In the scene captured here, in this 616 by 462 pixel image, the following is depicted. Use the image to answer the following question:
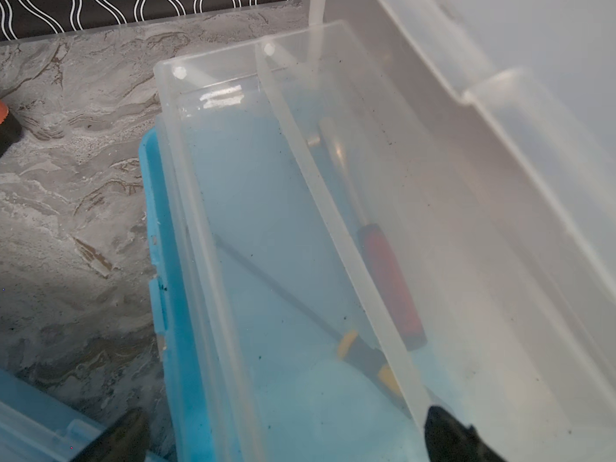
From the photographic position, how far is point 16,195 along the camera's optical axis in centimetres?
25.6

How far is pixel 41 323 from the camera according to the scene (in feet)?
0.73

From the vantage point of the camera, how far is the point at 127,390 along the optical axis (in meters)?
0.21

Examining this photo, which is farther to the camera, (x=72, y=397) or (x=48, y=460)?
(x=72, y=397)

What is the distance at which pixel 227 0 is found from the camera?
0.40m

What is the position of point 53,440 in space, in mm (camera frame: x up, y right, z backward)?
(-102, -133, -144)

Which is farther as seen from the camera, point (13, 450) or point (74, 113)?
point (74, 113)

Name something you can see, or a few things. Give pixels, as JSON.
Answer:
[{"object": "red-handled screwdriver", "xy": [388, 279]}, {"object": "clear inner tray", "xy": [285, 252]}]

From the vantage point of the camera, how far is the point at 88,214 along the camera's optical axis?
258 mm

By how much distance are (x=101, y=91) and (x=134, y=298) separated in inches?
9.00

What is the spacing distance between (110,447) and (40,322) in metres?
0.23

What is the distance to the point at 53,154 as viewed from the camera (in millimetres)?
276

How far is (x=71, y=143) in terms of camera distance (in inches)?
11.14

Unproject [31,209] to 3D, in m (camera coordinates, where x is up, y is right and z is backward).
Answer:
(0.019, -0.256, -0.254)

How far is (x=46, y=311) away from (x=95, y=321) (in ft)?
0.14

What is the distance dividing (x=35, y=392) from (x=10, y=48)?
14.60 inches

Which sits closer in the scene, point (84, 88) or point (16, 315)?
point (16, 315)

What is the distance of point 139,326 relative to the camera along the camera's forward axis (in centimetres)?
22.9
